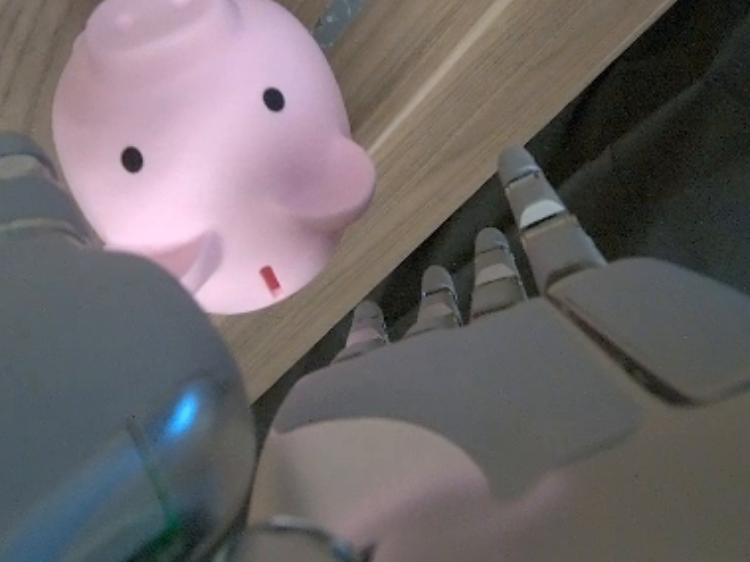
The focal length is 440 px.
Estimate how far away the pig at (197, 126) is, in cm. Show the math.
Physical span ≈ 11.0 cm
Edge pixels: (76, 42), (344, 229)
Span in pixels = √((344 − 76)² + (229 − 42)²) = 327 px
Distance from the camera = focal length × physical span / span in pixels = 440 × 11.0 / 327 = 14.8 cm
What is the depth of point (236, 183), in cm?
14.9
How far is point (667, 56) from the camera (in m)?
0.385
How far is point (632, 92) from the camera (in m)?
0.400
